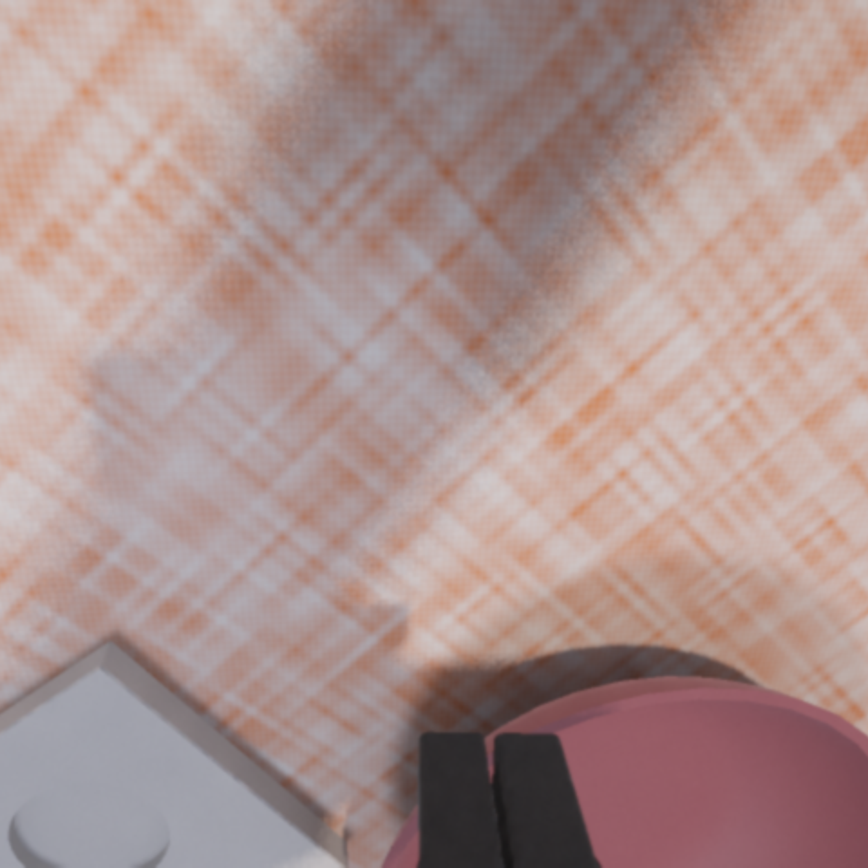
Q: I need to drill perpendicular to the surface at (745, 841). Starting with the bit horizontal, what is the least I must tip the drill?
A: around 56 degrees
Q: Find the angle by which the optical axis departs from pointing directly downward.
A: around 25 degrees
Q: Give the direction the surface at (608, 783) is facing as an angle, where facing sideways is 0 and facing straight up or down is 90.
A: around 90 degrees
